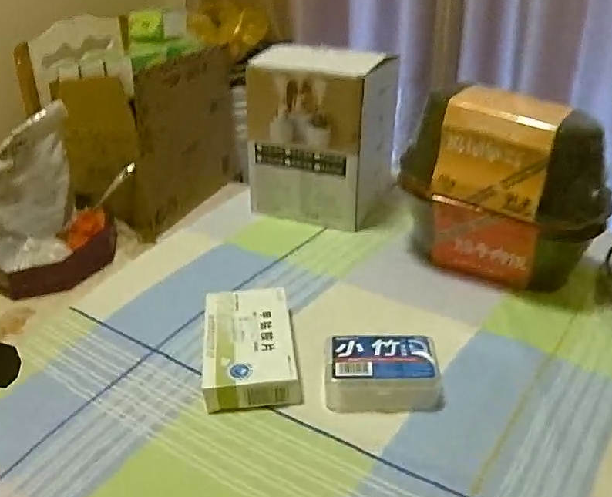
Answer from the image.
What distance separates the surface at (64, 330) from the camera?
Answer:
about 20.1 in
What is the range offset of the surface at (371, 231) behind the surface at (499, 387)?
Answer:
about 8.7 in
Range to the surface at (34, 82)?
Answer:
about 52.9 in
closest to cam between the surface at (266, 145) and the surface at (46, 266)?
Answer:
the surface at (266, 145)
